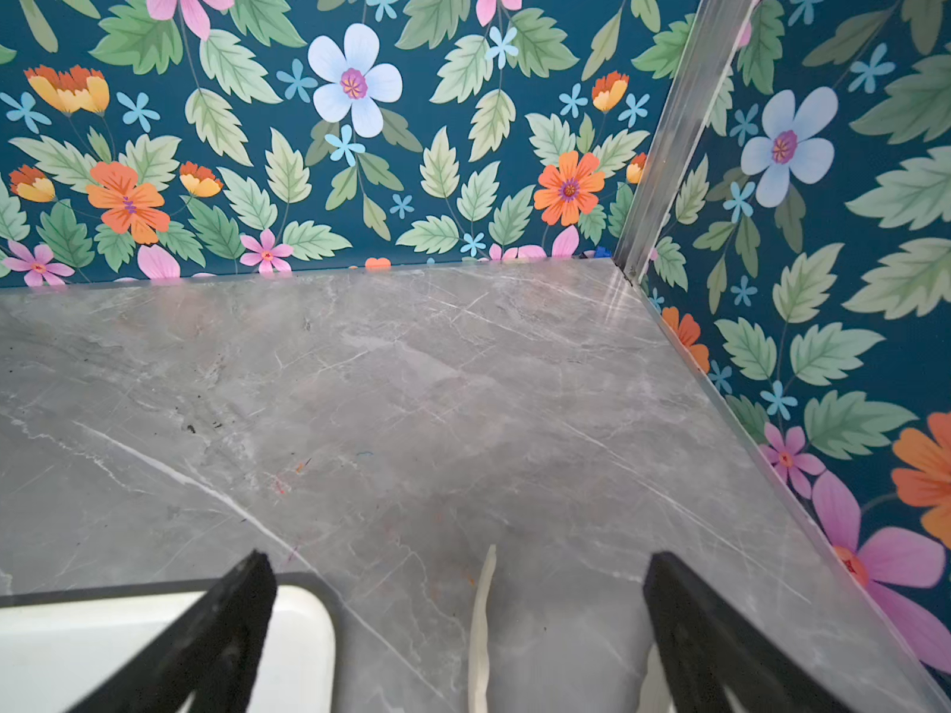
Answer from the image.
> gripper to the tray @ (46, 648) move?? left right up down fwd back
Move the gripper 228 millimeters to the left, 154 millimeters down and 69 millimeters forward.
